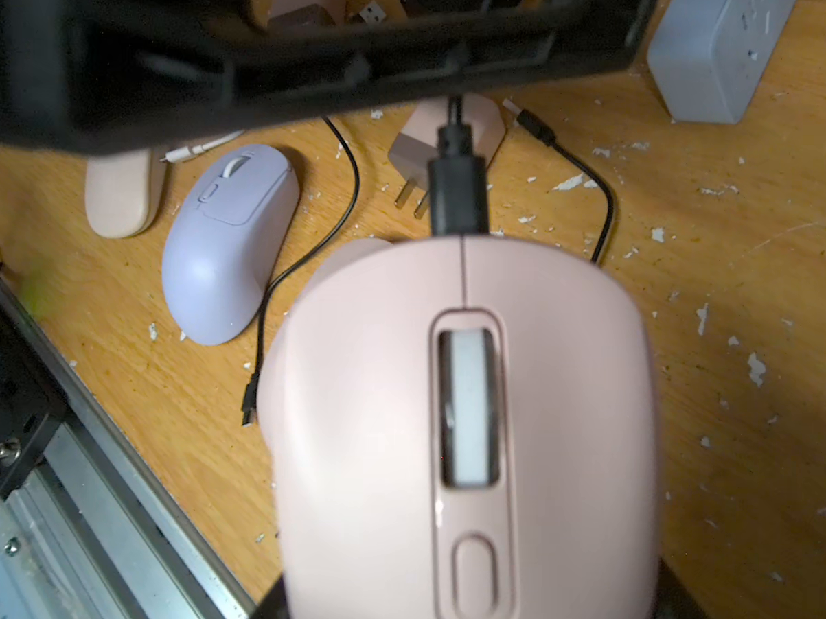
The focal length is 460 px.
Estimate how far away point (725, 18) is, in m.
0.16
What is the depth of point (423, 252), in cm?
6.7
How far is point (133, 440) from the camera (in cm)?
26.4
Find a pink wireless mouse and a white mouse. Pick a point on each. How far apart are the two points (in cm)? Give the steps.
Pink wireless mouse: pixel (457, 397), depth ≈ 6.2 cm
White mouse: pixel (233, 220), depth ≈ 23.9 cm
Difference in the image plane ≈ 12.6 cm
Depth difference = 23.9 - 6.2 = 17.7 cm
Total distance = sqrt(difference in the image plane^2 + depth difference^2) = sqrt(12.6^2 + 17.7^2) = 21.7 cm
